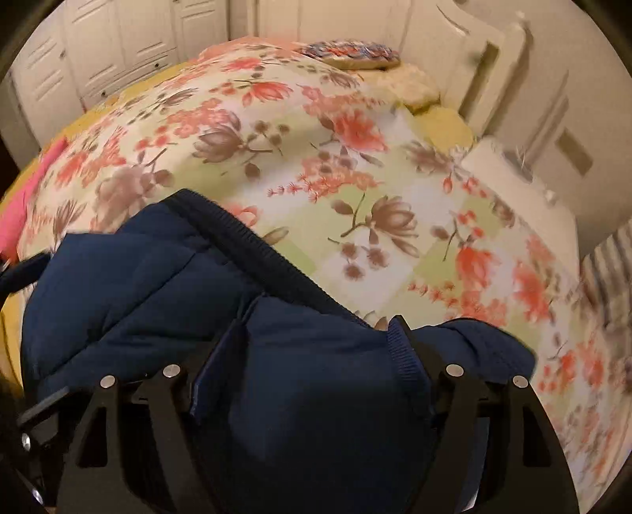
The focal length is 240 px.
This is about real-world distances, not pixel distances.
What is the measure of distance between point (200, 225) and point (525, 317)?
28.6 centimetres

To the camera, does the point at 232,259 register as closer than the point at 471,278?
Yes

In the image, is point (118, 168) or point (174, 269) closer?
point (174, 269)

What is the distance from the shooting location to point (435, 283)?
0.602 feet

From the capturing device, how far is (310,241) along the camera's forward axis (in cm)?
19.1

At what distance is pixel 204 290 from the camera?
0.106 meters

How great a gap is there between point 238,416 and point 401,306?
135 millimetres

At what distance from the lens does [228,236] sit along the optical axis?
0.128m

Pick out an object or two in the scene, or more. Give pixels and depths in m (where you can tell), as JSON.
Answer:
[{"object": "floral bedspread", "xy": [356, 178], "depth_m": 0.232}, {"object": "jacket", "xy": [308, 415]}, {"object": "patterned cushion", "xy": [352, 53], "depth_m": 0.543}]

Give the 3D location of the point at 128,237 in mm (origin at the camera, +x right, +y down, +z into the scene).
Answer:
(-104, -14, 105)

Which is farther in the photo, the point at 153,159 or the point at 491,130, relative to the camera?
the point at 491,130

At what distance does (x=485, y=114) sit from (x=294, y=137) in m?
0.827

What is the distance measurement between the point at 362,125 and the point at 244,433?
12.65 inches

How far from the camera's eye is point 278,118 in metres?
0.232

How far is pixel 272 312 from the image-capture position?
0.382ft

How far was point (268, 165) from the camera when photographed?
0.732 ft

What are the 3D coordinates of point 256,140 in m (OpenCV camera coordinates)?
(-0.062, -0.124, 0.221)

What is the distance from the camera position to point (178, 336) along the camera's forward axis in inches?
3.71
